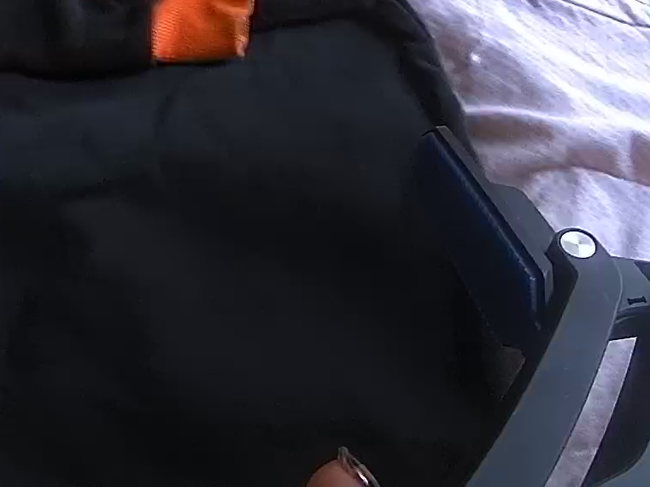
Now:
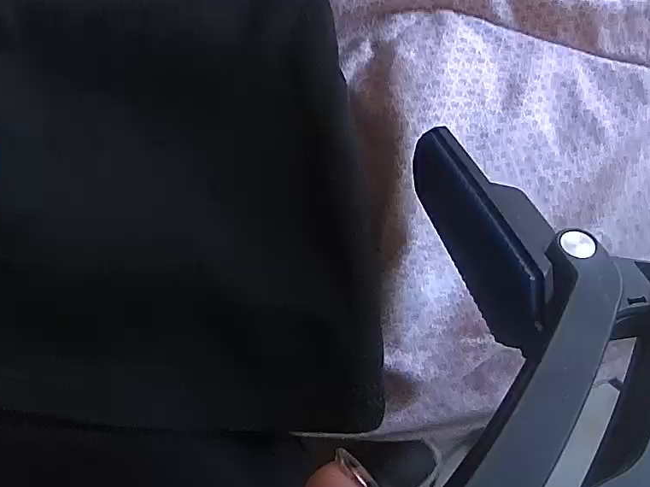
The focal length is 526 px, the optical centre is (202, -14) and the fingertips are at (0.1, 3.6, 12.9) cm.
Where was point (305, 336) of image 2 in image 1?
[443, 462]
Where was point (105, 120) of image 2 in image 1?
[264, 284]
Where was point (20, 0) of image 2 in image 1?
[166, 156]
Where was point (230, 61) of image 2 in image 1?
[391, 228]
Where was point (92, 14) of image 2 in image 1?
[248, 175]
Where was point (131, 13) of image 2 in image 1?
[290, 177]
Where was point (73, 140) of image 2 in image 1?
[230, 303]
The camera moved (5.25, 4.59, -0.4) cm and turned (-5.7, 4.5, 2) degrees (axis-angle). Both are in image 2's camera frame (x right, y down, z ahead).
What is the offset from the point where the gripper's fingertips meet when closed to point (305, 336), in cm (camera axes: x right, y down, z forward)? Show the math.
In image 1: (443, 462)
Lens distortion: too large to triangulate
Depth ≈ 14.0 cm
Right of the camera ≈ 3.3 cm
Down from the camera ≈ 11.3 cm
From the fingertips = (right, down, depth) - fingertips = (3.3, 11.3, 14.0) - (0.1, 3.6, 12.9) = (3.2, 7.7, 1.1) cm
If I closed now, would that point be between the fingertips? no
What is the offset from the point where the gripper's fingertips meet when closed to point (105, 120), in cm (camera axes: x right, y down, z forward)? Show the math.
In image 1: (264, 284)
Lens distortion: too large to triangulate
Depth ≈ 19.8 cm
Right of the camera ≈ -3.8 cm
Down from the camera ≈ 5.2 cm
From the fingertips = (right, down, depth) - fingertips = (-3.8, 5.2, 19.8) - (0.1, 3.6, 12.9) = (-3.9, 1.6, 6.9) cm
If I closed now, would that point be between the fingertips? no
